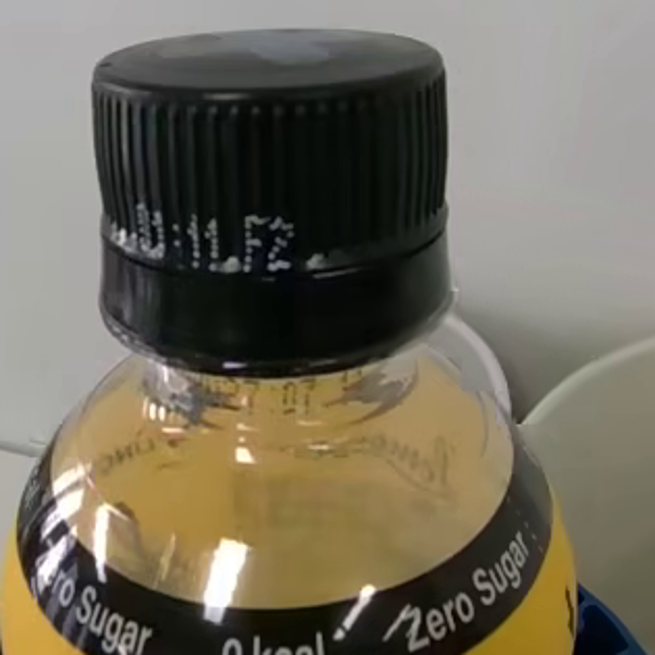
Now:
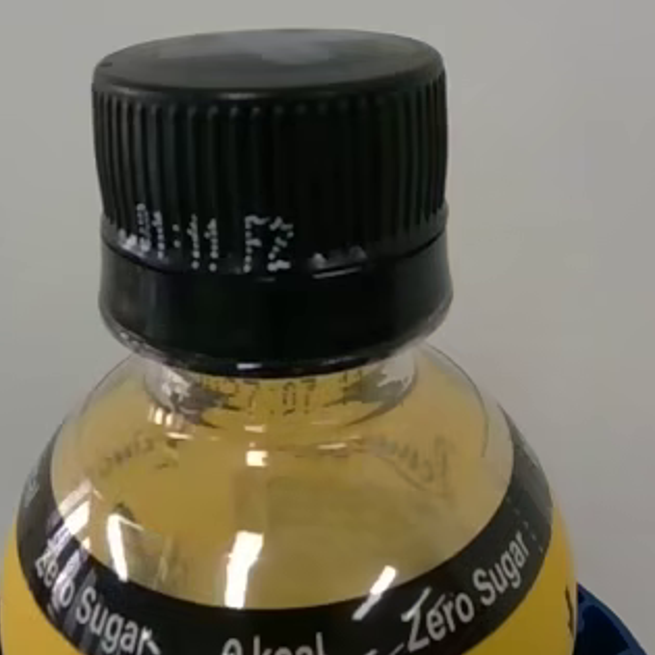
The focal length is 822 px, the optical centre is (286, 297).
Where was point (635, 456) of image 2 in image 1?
out of view
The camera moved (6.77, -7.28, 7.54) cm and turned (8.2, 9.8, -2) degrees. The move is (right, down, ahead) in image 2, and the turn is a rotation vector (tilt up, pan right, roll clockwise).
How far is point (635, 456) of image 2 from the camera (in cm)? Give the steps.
Match in image 1: out of view, so can't triangulate
Estimated depth ≈ 26.5 cm
